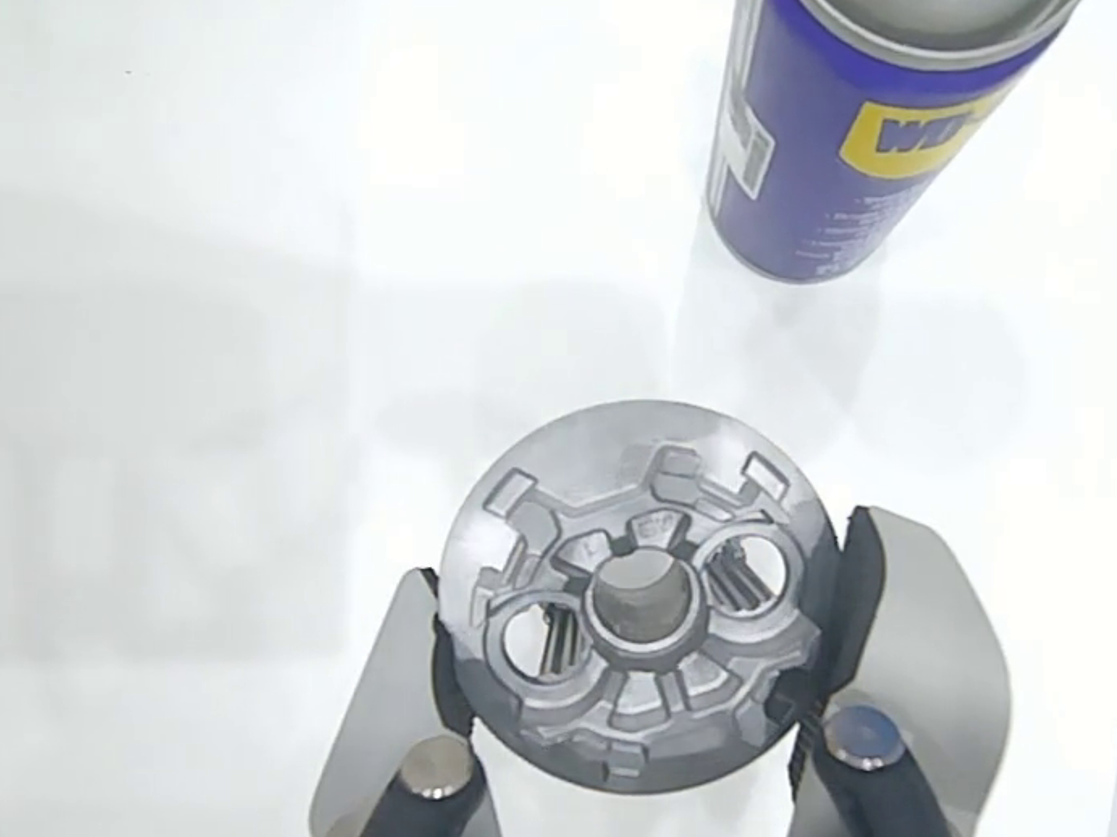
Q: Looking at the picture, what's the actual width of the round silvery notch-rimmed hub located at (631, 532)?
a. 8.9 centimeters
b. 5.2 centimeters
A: b.
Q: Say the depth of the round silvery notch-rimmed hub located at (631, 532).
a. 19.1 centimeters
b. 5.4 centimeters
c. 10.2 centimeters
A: c.
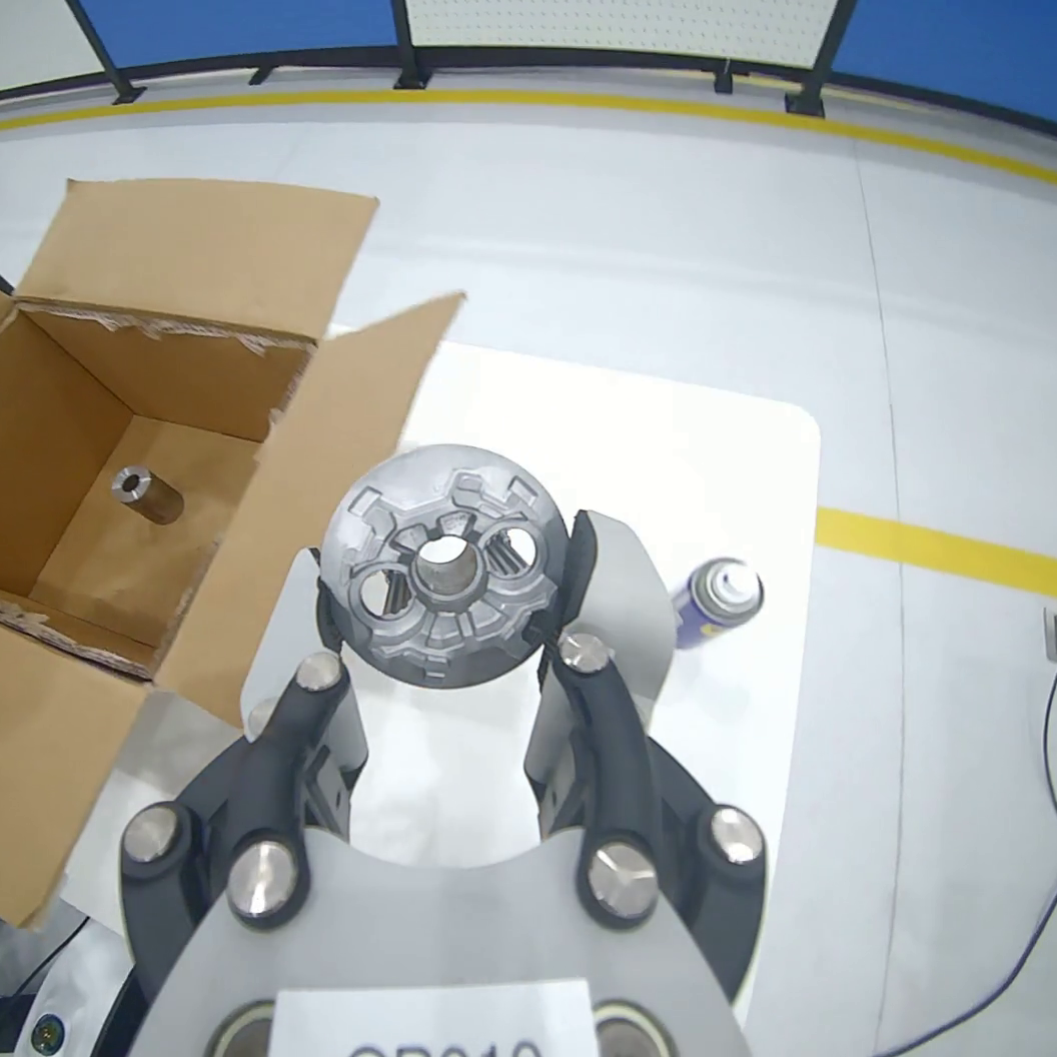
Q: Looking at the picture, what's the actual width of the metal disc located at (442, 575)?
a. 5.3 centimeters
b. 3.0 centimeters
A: a.
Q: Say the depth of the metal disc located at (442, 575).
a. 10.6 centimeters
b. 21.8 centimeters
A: a.
